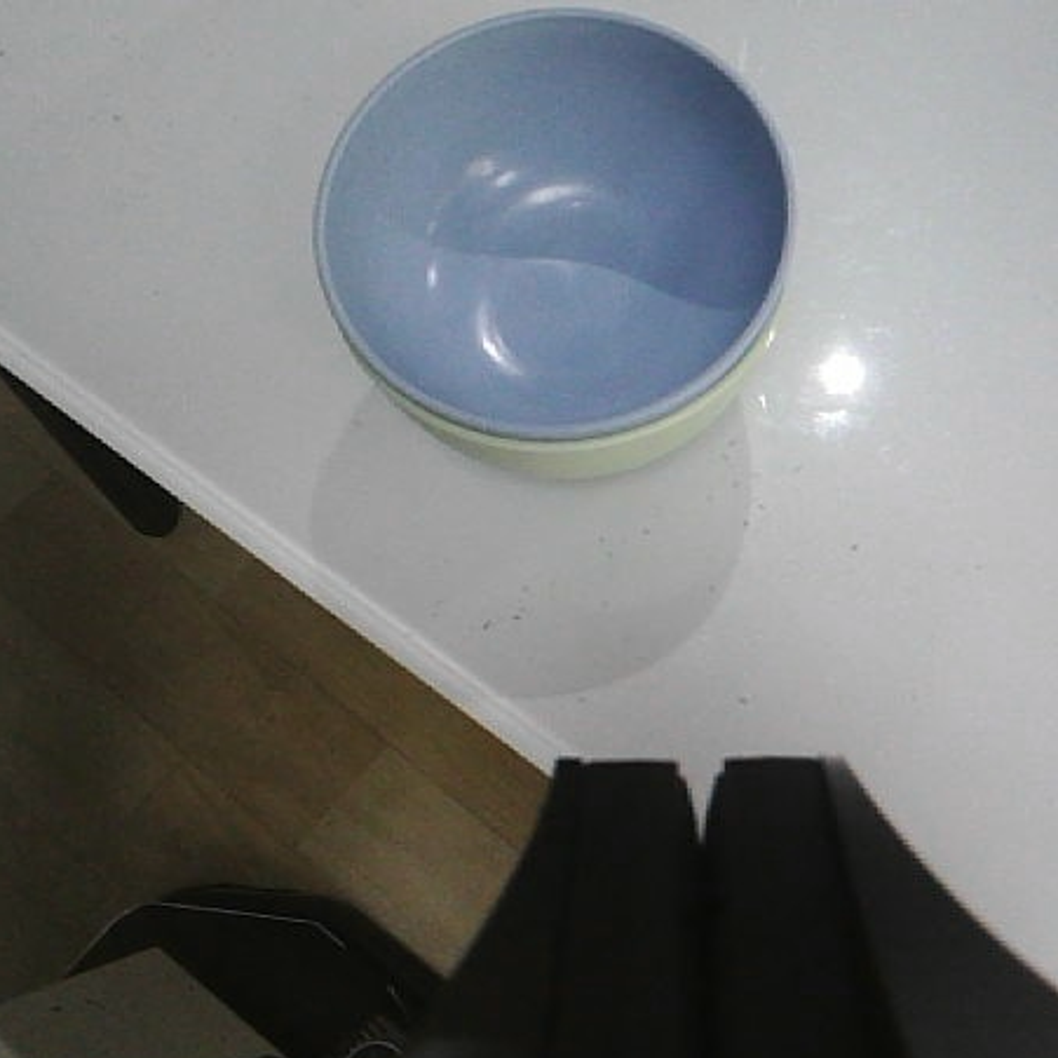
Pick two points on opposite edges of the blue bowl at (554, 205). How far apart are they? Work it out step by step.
Physical size ≈ 13.4 cm
Edge pixels: (317, 226), (789, 226)
Size in the image = 789 − 317 = 472 px
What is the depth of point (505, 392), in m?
0.368
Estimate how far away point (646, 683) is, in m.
0.346
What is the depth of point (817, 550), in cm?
36.4
